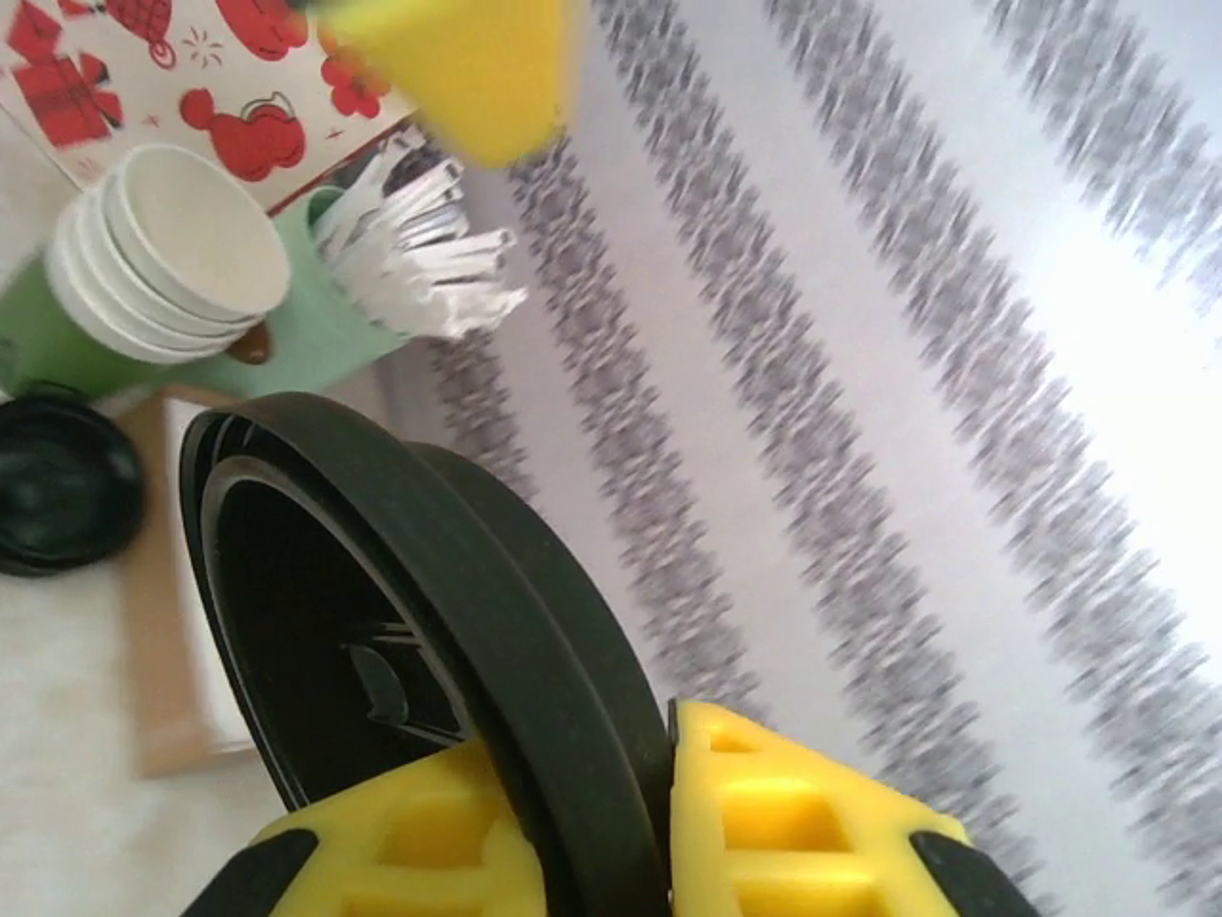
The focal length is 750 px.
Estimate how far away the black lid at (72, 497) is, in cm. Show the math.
Actual span ≈ 8.6 cm
Edge pixels: (72, 402), (72, 568)
Span in pixels = 568 − 402 = 166 px
Distance from the camera = focal length × actual span ÷ span in pixels = 750 × 8.6 ÷ 166 = 38.9 cm
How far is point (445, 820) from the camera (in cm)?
7.1
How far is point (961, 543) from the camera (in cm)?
51.2
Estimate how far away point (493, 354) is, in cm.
69.6
